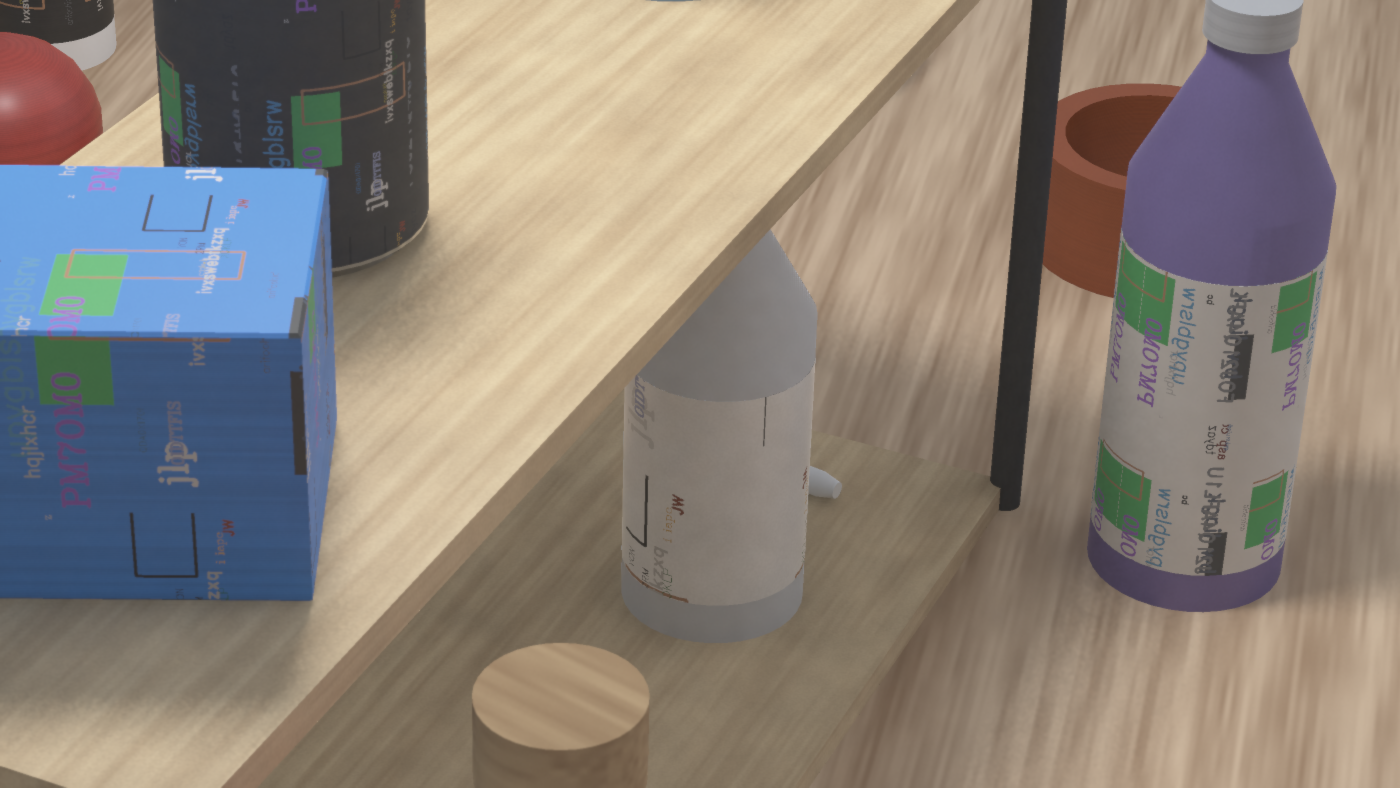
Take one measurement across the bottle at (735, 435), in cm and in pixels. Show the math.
Actual span: about 5.9 cm
Edge pixels: (624, 430), (810, 439)
Span in pixels = sqrt((810 - 624)^2 + (439 - 430)^2) = 186 px
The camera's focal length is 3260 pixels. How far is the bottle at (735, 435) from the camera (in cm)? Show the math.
Depth = focal length * actual span / span in pixels = 3260 * 5.9 / 186 = 103.4 cm
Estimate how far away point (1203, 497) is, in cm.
107.4
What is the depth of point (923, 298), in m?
1.27
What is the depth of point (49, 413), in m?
0.66
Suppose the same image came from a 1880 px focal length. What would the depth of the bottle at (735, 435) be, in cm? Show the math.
Depth = focal length * actual span / span in pixels = 1880 * 5.9 / 186 = 59.6 cm
